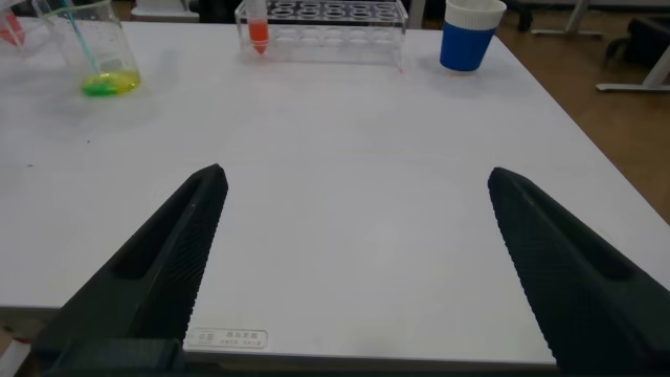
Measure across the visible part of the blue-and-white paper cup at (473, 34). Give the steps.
Real size ~ 6.5 cm
Opposite edges: (443, 31), (492, 37)
Size in the image = sqrt((492 - 443)**2 + (37 - 31)**2) = 49 px
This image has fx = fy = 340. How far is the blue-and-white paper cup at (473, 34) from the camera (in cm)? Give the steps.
Distance from the camera = focal length * real size / size in the image = 340 * 6.5 / 49 = 45.1 cm
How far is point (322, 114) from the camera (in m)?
0.41
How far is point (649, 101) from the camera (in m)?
1.91
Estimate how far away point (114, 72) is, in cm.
42.0
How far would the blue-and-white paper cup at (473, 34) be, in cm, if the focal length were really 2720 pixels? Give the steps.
Distance from the camera = focal length * real size / size in the image = 2720 * 6.5 / 49 = 360.8 cm
